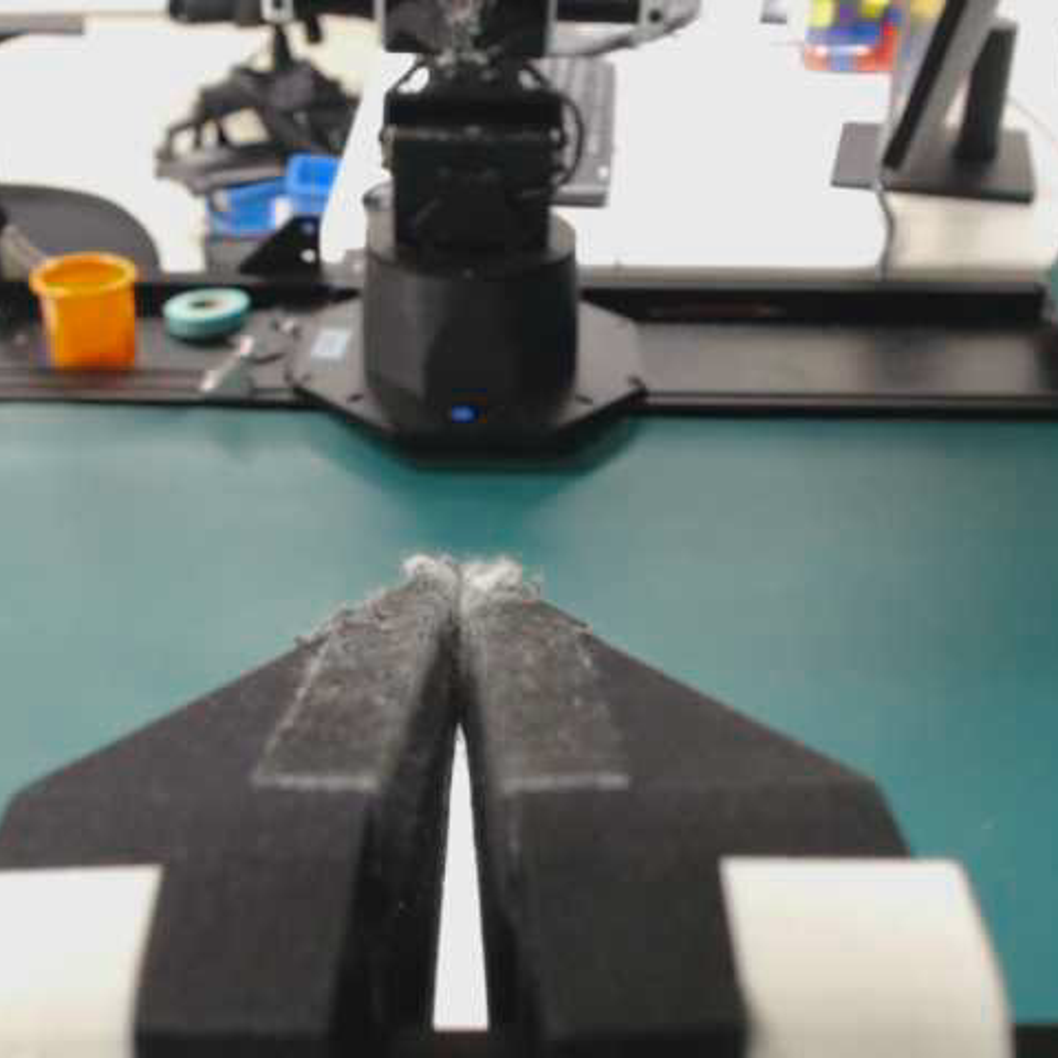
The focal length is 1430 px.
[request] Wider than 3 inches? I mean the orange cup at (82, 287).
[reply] No.
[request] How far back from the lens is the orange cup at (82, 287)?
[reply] Its depth is about 88.3 centimeters.
